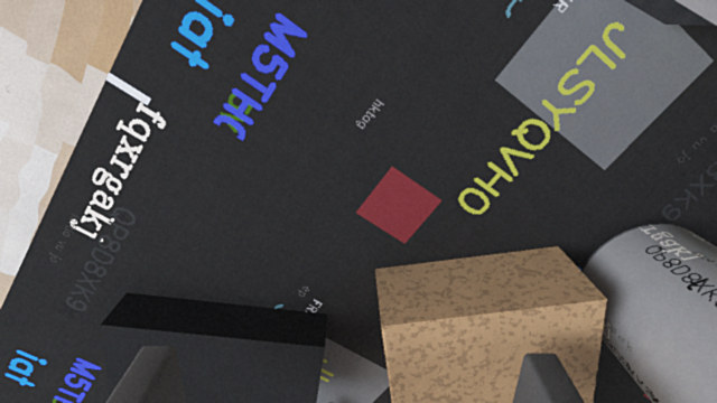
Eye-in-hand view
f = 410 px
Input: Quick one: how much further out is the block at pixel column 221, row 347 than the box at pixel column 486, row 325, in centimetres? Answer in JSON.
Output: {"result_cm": 2.2}
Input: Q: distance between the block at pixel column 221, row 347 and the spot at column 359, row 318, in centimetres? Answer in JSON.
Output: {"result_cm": 5.7}
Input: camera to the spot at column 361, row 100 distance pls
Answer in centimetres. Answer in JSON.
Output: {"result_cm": 14.1}
